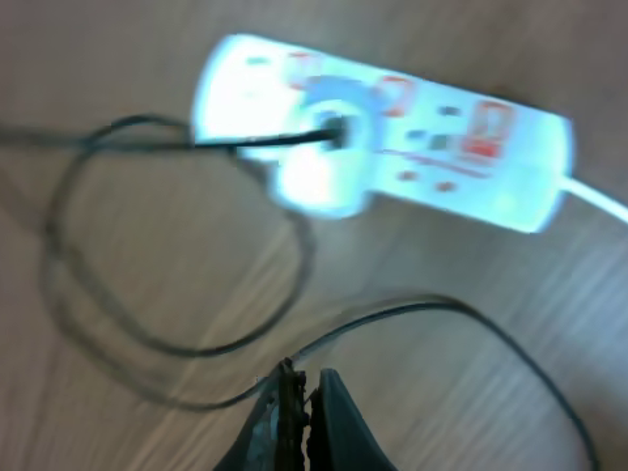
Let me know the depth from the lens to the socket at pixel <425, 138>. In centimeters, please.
Maybe 23.9cm.

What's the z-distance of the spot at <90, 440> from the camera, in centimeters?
Somewhere near 37.6cm.

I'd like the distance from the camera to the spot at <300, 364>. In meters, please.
Roughly 0.326m from the viewpoint.

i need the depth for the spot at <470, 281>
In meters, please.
The depth is 0.289m.

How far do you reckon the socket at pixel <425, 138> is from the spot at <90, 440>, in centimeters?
Roughly 37.9cm.

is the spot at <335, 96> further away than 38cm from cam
No.

